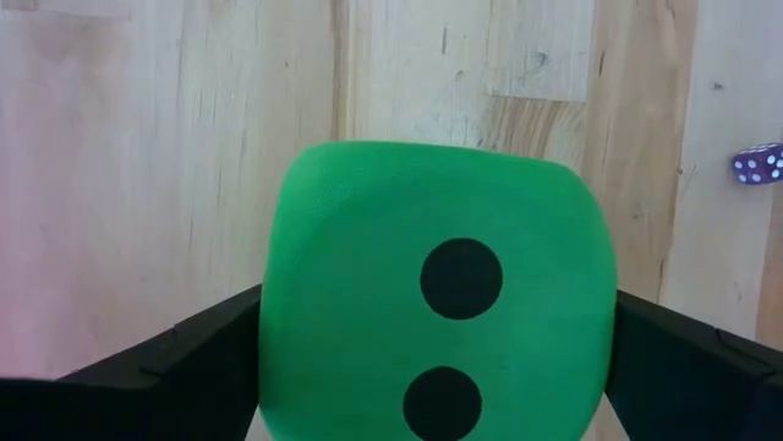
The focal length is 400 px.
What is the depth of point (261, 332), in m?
0.082
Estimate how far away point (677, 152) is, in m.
0.161
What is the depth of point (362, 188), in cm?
7.7
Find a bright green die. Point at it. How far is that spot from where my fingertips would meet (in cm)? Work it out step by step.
Where the fingertips would meet: at (431, 293), depth ≈ 11.0 cm
Bright green die: at (438, 299), depth ≈ 8.0 cm
Ahead = object depth − fingertip depth = 8.0 − 11.0 = -3.0 cm
Right of the fingertips ≈ -0.1 cm
Down from the fingertips ≈ -0.4 cm
Total distance = √(ahead² + right² + down²) = √((-3.0)² + (-0.1)² + (-0.4)²) = 3.0 cm
